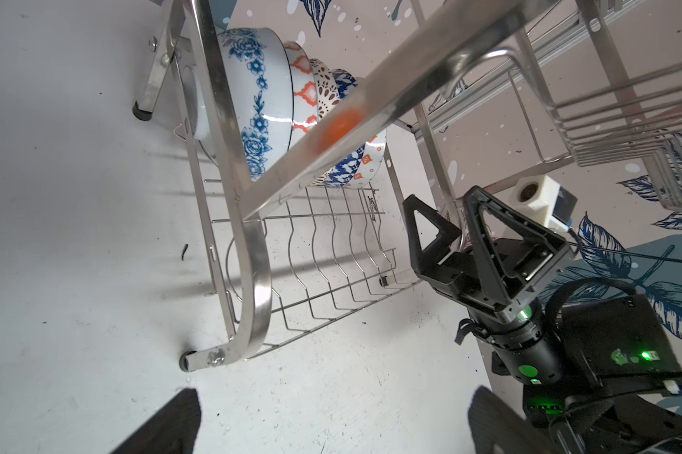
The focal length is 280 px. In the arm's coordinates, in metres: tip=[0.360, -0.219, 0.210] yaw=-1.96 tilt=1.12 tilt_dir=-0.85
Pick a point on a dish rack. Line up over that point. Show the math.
Dish rack: at (253, 274)
Where the gripper would land: (162, 397)
Error right in the image ~ -0.009 m (as if seen from straight overhead; perspective puts the point's pixel right of the landing spot)
Error up in the image ~ 0.055 m
Image right, in the arm's axes = (cos(yaw), sin(yaw)) = (cos(-1.96), sin(-1.96)) = (-0.379, -0.925)
Image up, in the arm's axes = (-sin(yaw), cos(yaw)) = (0.925, -0.379)
Move = error right * image right + error up * image up = -0.009 * (-0.379, -0.925) + 0.055 * (0.925, -0.379) = (0.054, -0.013) m
New position = tip + move = (0.360, -0.219) + (0.054, -0.013) = (0.414, -0.232) m
Length of the move = sqrt(0.054**2 + (-0.013)**2) = 0.056 m
Lined up before moving (within 0.02 m)? 0.056 >= 0.02, so no
